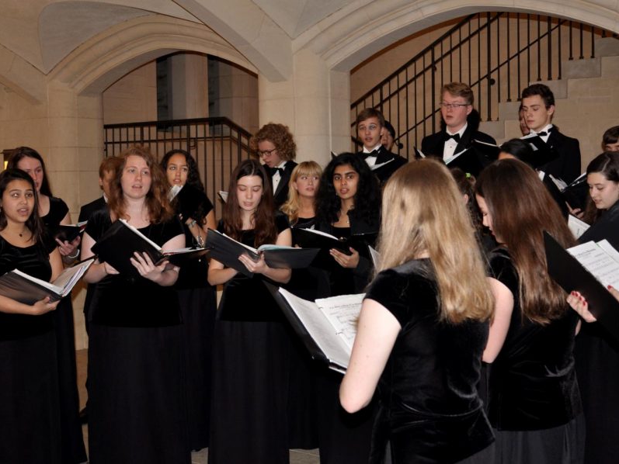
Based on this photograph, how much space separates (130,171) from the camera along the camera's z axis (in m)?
3.65

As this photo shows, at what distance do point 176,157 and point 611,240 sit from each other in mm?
3279

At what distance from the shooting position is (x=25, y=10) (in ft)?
24.3

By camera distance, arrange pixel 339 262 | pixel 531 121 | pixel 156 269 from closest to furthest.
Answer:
pixel 156 269 → pixel 339 262 → pixel 531 121

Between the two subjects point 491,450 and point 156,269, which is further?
point 156,269

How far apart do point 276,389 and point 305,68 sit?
397cm

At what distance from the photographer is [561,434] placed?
2438 millimetres

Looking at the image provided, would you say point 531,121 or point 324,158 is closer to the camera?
point 531,121

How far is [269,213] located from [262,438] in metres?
1.15

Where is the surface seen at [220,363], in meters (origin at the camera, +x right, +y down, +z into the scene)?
(-0.46, 0.68, 3.81)

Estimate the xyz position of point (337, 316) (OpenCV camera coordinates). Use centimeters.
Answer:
(9, 26, 230)

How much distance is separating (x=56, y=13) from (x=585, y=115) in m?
5.59

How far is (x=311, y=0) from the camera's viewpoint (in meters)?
6.63

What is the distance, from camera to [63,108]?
8725 millimetres

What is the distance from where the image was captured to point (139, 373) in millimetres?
3565

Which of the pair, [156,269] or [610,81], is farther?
[610,81]

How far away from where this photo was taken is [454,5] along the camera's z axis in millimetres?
6221

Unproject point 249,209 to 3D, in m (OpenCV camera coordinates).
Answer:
(-0.32, -0.12, 3.95)

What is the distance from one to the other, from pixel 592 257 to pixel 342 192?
2.28 metres

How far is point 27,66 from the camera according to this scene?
27.7ft

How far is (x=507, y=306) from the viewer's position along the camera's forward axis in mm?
2267

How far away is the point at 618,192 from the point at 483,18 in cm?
870

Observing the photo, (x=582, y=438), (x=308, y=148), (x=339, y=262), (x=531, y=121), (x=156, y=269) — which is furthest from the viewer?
(x=308, y=148)
